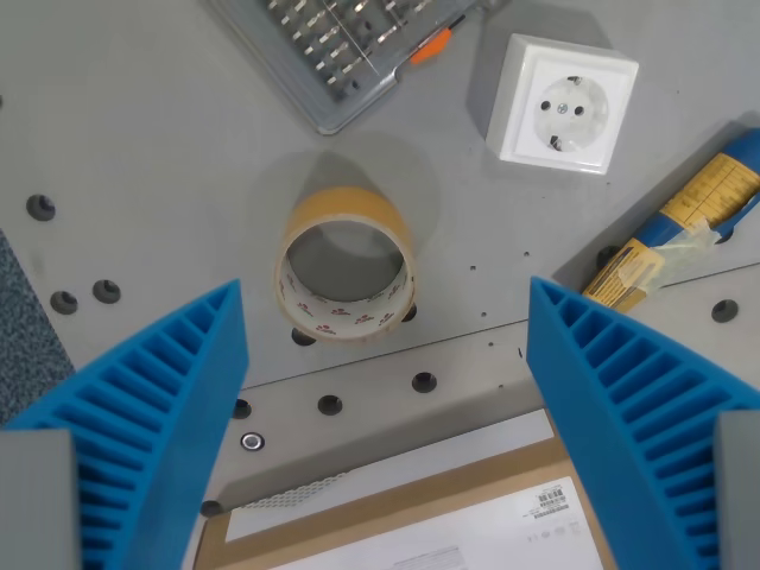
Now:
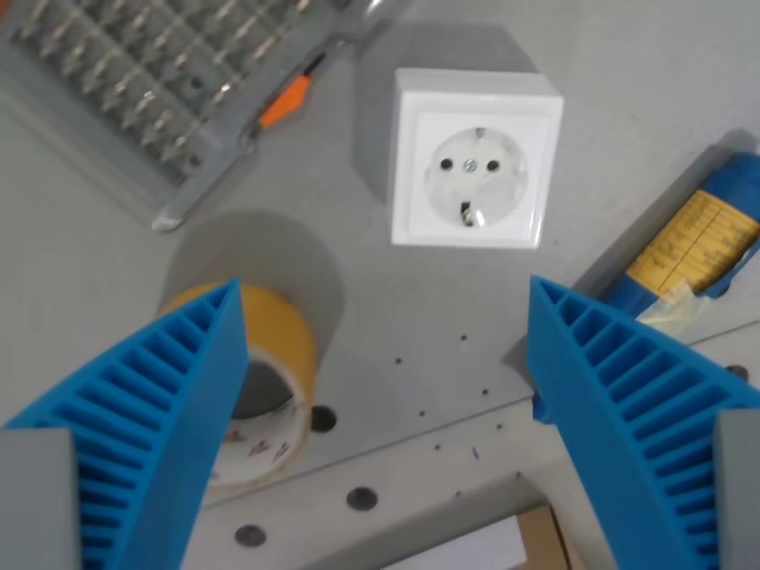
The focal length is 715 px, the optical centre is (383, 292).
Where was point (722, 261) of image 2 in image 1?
[733, 205]
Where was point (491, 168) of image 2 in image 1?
[577, 112]
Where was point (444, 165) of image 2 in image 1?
[544, 106]
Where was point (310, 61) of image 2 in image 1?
[455, 18]
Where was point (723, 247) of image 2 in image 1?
[735, 194]
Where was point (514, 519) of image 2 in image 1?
[543, 411]
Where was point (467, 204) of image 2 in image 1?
[555, 138]
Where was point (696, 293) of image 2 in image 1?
[711, 228]
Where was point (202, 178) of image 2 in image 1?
[358, 99]
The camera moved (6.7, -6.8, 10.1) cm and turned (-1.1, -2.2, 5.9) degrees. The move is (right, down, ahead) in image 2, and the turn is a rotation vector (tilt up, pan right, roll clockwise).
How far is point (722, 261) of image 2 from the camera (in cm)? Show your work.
Match in image 1: (733, 205)
Lens distortion: small
Corrected for the turn = (733, 205) rotated by (1.1, 2.2, -5.9) degrees = (757, 151)
Shift in y = 151 - 261 = -110 px
Pixels from centre = 151 - 292 = -141 px
Depth = (focal length · move down - pixels from centre · move ahead) / shift = (715 · (-6.8) - (-141) · 10.1) / (-110) = (-4862 - (-1424.1)) / (-110) = -3437.9 / (-110) = 31.3 cm
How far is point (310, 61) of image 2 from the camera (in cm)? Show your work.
Match in image 1: (455, 18)
Lens distortion: small
Corrected for the turn = (455, 18) rotated by (1.1, 2.2, -5.9) degrees = (454, -6)
Shift in x = 454 - 310 = 144 px
Pixels from centre = 454 - 383 = 71 px
Depth = (focal length · move right - pixels from centre · move ahead) / shift = (715 · 6.7 - 71 · 10.1) / 144 = (4790.5 - 717.1) / 144 = 4073.4 / 144 = 28.3 cm
